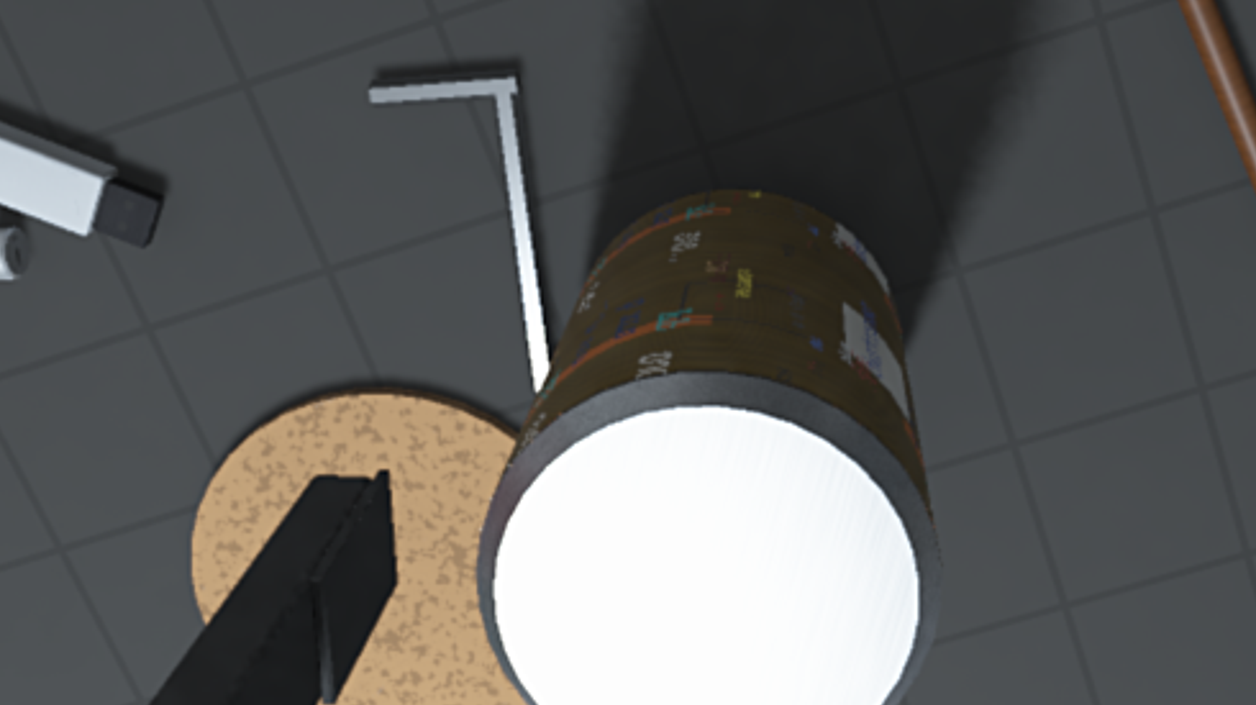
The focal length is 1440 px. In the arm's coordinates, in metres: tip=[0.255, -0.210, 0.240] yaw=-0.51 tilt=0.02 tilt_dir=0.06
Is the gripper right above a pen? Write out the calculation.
Pen: pixel (1229, 83)
Spot straight below the gripper: (853, 127)
Offset right in the image: about 0.079 m
Offset up in the image: about 0.012 m
Image right, in the arm's axes = (cos(yaw), sin(yaw)) = (cos(-0.51), sin(-0.51)) = (0.873, -0.488)
Image up, in the arm's axes = (-sin(yaw), cos(yaw)) = (0.488, 0.873)
Move = offset right * image right + offset up * image up = 0.079 * (0.873, -0.488) + 0.012 * (0.488, 0.873) = (0.075, -0.028) m
New position = tip + move = (0.255, -0.210) + (0.075, -0.028) = (0.330, -0.238) m
Distance to move = sqrt(0.075^2 + (-0.028)^2) = 0.080 m
Lined up (within 0.02 m)? 0.080 >= 0.02, so no
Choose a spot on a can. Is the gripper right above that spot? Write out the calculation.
Can: pixel (718, 501)
Spot straight below the gripper: (853, 127)
Offset right in the image: about -0.023 m
Offset up in the image: about -0.032 m
Image right, in the arm's axes = (cos(yaw), sin(yaw)) = (cos(-0.51), sin(-0.51)) = (0.873, -0.488)
Image up, in the arm's axes = (-sin(yaw), cos(yaw)) = (0.488, 0.873)
Move = offset right * image right + offset up * image up = -0.023 * (0.873, -0.488) + (-0.032) * (0.488, 0.873) = (-0.036, -0.017) m
New position = tip + move = (0.255, -0.210) + (-0.036, -0.017) = (0.219, -0.227) m
Distance to move = sqrt((-0.036)^2 + (-0.017)^2) = 0.040 m
Lined up (within 0.02 m)? 0.040 >= 0.02, so no
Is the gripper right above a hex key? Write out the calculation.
Hex key: pixel (513, 178)
Spot straight below the gripper: (853, 127)
Offset right in the image: about -0.074 m
Offset up in the image: about -0.011 m
Image right, in the arm's axes = (cos(yaw), sin(yaw)) = (cos(-0.51), sin(-0.51)) = (0.873, -0.488)
Image up, in the arm's axes = (-sin(yaw), cos(yaw)) = (0.488, 0.873)
Move = offset right * image right + offset up * image up = -0.074 * (0.873, -0.488) + (-0.011) * (0.488, 0.873) = (-0.070, 0.027) m
New position = tip + move = (0.255, -0.210) + (-0.070, 0.027) = (0.185, -0.183) m
Distance to move = sqrt((-0.070)^2 + 0.027^2) = 0.075 m
Lined up (within 0.02 m)? 0.075 >= 0.02, so no
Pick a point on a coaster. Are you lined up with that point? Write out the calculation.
Coaster: pixel (439, 516)
Spot straight below the gripper: (853, 127)
Offset right in the image: about -0.095 m
Offset up in the image: about -0.094 m
Image right, in the arm's axes = (cos(yaw), sin(yaw)) = (cos(-0.51), sin(-0.51)) = (0.873, -0.488)
Image up, in the arm's axes = (-sin(yaw), cos(yaw)) = (0.488, 0.873)
Move = offset right * image right + offset up * image up = -0.095 * (0.873, -0.488) + (-0.094) * (0.488, 0.873) = (-0.129, -0.036) m
New position = tip + move = (0.255, -0.210) + (-0.129, -0.036) = (0.126, -0.246) m
Distance to move = sqrt((-0.129)^2 + (-0.036)^2) = 0.134 m
Lined up (within 0.02 m)? 0.134 >= 0.02, so no
